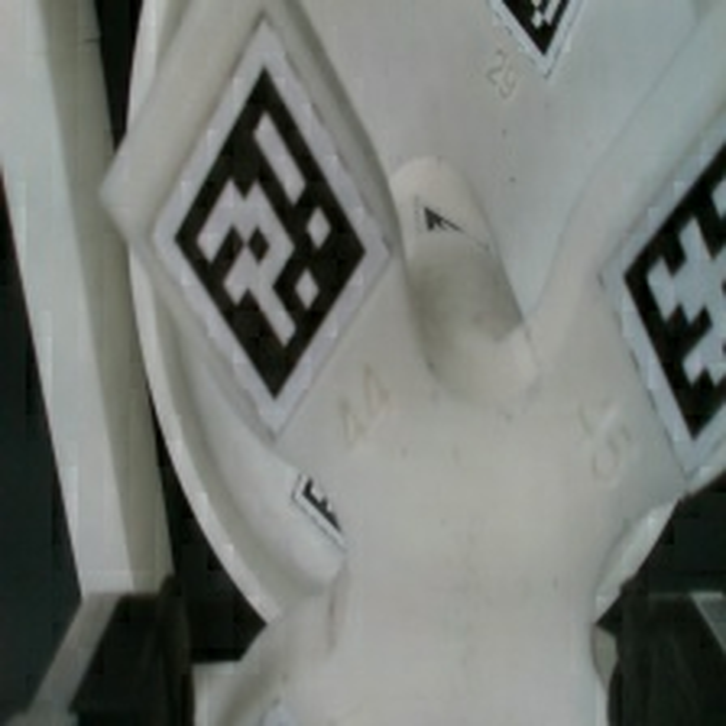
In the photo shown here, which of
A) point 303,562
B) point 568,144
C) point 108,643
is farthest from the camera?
point 303,562

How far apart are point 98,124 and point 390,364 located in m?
0.14

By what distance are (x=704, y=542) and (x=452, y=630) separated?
0.584 feet

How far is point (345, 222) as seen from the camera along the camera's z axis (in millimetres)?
71

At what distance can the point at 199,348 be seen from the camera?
76 mm

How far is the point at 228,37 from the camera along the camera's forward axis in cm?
6.6

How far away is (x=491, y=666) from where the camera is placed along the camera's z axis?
0.09 m

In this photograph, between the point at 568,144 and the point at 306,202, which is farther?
the point at 568,144

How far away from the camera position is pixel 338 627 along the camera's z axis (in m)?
0.09

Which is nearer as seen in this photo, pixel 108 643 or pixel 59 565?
pixel 108 643

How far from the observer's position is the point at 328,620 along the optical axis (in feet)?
0.29

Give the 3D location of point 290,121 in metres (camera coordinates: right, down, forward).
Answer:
(-0.010, -0.018, 0.069)

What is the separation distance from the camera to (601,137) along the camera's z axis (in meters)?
0.17

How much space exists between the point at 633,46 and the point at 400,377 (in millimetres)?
133

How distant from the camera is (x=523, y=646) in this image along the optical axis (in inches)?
3.38

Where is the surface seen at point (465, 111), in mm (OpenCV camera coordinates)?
(32, -46, 169)

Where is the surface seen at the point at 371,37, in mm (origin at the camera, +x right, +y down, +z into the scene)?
(1, -58, 165)

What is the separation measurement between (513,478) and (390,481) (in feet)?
0.06

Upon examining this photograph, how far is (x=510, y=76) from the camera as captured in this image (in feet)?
0.55

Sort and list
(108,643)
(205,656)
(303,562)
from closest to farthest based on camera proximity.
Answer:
(108,643) < (303,562) < (205,656)

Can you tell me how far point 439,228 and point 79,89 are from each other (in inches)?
4.65

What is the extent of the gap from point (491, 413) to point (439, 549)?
15 mm
